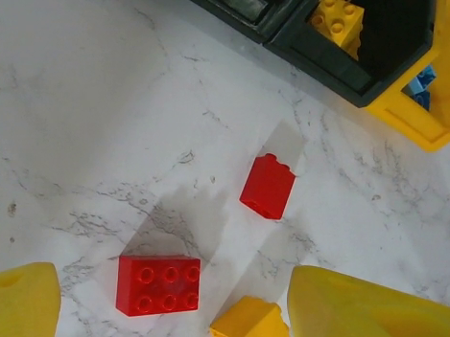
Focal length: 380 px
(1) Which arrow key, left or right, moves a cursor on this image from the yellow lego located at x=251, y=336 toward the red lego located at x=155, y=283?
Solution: left
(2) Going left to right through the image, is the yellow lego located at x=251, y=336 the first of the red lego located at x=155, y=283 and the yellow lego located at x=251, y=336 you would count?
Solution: no
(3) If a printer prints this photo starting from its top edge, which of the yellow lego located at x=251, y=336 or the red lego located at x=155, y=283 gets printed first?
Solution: the red lego
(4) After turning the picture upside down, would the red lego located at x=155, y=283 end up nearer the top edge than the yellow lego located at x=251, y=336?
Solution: no
